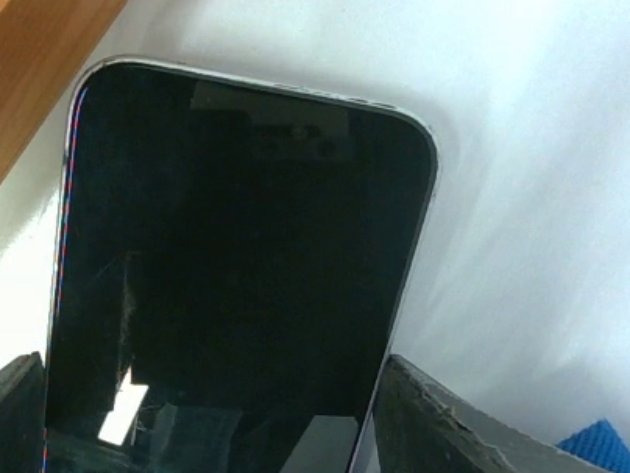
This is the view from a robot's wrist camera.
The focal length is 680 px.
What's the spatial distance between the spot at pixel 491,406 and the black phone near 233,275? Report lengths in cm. Estimated: 6.7 cm.
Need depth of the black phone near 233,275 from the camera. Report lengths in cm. The camera is 13.3 cm from the black phone near 233,275.
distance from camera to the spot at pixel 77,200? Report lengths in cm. The depth is 12.5 cm.
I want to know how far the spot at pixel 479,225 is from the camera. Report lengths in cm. About 14.6 cm.
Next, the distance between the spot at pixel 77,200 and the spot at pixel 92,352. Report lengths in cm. ~3.2 cm
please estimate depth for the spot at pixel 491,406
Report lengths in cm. Approximately 15.5 cm.
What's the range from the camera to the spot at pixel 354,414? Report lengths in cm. Roughly 14.5 cm from the viewpoint.
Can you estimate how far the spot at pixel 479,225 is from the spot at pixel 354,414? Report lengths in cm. Roughly 4.7 cm.
